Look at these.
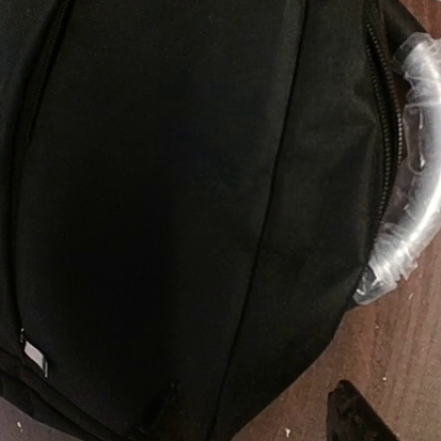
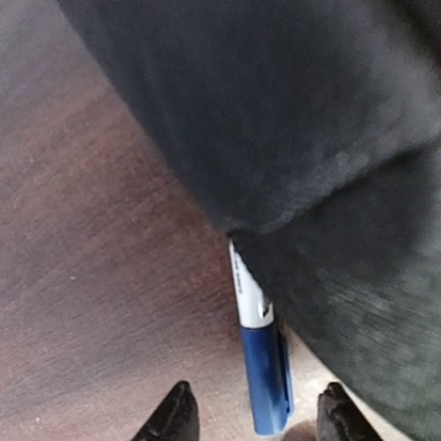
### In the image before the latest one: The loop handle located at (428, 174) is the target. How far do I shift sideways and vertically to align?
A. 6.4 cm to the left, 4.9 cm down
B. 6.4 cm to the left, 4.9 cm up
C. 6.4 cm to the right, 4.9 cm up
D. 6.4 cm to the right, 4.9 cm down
C

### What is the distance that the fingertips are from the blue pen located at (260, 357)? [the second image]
1.4 cm

